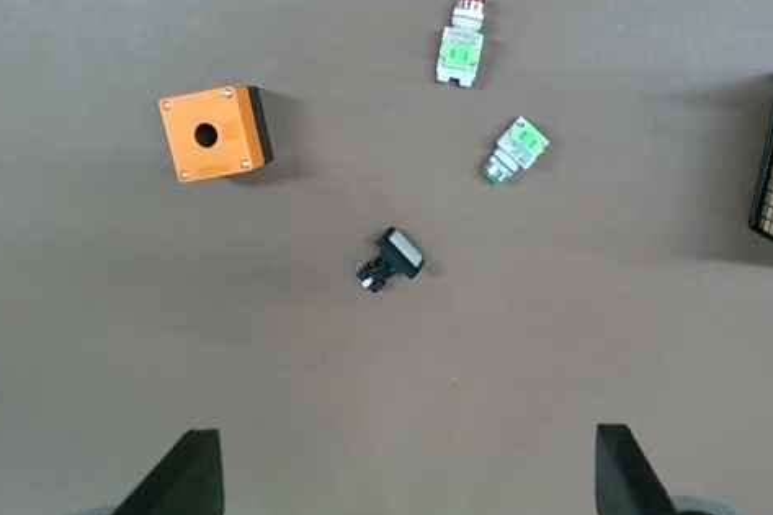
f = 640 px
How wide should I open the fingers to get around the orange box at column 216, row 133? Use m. Roughly 0.087 m.
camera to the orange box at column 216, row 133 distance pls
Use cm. Around 57.4 cm.
